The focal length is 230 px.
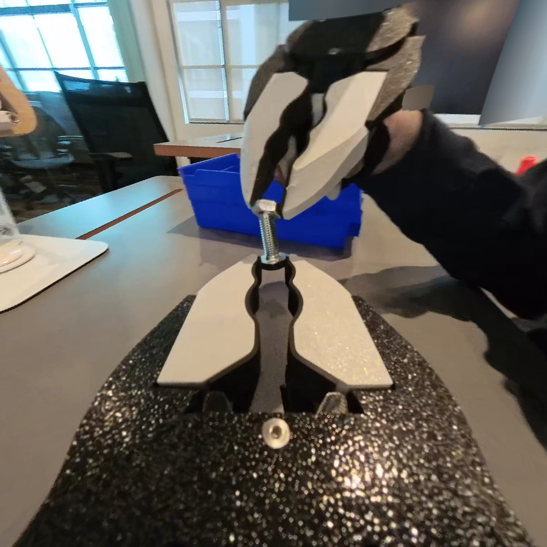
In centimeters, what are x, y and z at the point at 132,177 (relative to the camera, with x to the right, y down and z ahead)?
(-78.3, -53.0, 127.0)

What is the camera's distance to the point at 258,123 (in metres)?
0.125

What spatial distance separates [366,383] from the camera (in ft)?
0.208

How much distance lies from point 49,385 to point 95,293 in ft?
0.381

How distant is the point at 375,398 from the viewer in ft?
0.198

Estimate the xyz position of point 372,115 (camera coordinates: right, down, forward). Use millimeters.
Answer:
(47, -75, 110)

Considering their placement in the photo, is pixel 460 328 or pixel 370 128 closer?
pixel 370 128

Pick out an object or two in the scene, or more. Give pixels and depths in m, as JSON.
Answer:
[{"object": "blue divided bin", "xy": [224, 207], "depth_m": 0.386}, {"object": "silver bolt", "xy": [267, 233], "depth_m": 0.117}, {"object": "silver hex nut", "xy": [272, 259], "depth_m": 0.122}, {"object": "grey table", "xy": [133, 296], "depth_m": 0.263}, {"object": "white mat", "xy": [44, 266], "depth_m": 0.305}]

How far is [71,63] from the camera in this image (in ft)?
11.558

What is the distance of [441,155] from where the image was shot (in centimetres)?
18.8

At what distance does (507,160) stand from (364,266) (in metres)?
4.636

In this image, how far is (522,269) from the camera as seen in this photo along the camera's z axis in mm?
211

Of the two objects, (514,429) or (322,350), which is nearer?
(322,350)

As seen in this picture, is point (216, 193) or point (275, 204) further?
point (216, 193)

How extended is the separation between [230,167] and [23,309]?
418 millimetres

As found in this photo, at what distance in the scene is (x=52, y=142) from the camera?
263.8 centimetres

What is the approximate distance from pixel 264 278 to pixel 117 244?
10.09 inches

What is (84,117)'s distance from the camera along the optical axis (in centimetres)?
109.4
